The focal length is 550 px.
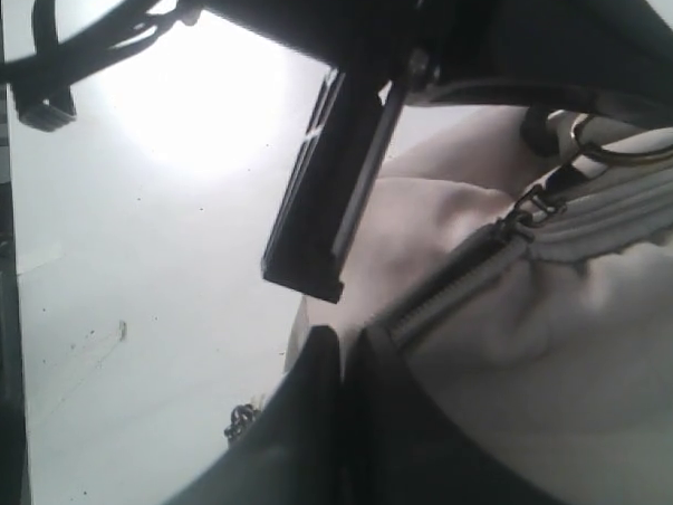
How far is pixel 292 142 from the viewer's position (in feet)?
1.497

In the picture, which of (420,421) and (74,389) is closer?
(420,421)

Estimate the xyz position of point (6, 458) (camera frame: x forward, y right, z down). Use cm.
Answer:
(33.2, -19.5, 12.1)

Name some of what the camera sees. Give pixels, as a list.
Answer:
- grey zipper tape (449, 297)
- brass ring (638, 155)

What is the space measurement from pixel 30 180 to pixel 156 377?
24.6 centimetres

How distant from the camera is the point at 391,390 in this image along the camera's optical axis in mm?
91

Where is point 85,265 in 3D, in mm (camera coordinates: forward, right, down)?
(411, -186, 9)

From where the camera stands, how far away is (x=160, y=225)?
1.390 ft

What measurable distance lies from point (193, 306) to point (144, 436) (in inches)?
3.36

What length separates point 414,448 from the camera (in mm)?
75

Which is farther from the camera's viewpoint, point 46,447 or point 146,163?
point 146,163

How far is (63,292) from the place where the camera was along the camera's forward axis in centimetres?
39.8

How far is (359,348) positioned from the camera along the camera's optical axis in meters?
0.110

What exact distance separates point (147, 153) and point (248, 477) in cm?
45.0

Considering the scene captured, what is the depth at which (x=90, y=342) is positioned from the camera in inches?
14.57

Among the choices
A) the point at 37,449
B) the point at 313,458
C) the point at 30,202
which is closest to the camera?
the point at 313,458

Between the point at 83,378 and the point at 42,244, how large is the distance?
133 millimetres

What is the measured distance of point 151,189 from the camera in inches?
17.68
